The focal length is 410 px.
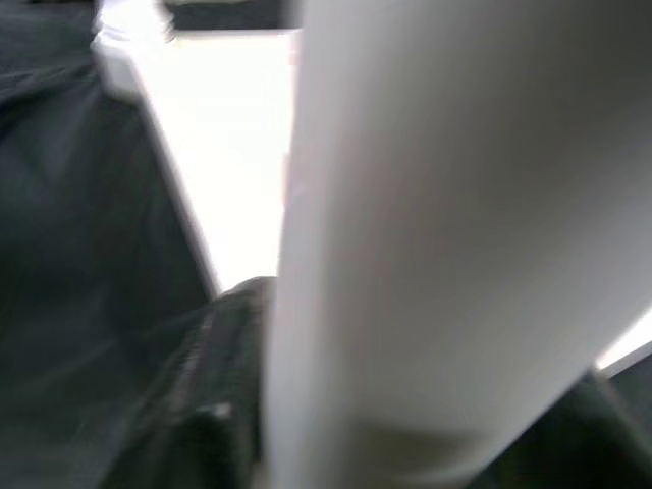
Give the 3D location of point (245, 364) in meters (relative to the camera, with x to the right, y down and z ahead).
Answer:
(-0.012, 0.019, 0.061)

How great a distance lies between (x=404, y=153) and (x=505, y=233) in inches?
0.75

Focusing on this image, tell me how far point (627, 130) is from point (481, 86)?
1.7 centimetres

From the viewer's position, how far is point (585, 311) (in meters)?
0.06

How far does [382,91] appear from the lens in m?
0.06

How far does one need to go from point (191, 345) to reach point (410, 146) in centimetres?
4.4

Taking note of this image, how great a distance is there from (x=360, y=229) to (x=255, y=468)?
1.62 inches

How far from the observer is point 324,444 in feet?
0.20

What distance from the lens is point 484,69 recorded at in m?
0.04

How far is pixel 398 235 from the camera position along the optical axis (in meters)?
0.05

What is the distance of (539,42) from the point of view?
0.140ft

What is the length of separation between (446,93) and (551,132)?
0.01m

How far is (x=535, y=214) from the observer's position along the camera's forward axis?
51 mm

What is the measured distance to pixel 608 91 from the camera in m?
0.04

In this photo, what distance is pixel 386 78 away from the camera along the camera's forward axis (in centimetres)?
6.4

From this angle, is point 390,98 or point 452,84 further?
point 390,98

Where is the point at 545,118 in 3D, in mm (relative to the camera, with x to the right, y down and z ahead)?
(24, -13, 45)

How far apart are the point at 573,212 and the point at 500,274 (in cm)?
1.2

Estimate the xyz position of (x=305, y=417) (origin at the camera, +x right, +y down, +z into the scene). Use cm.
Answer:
(-0.3, 2.6, 6.1)
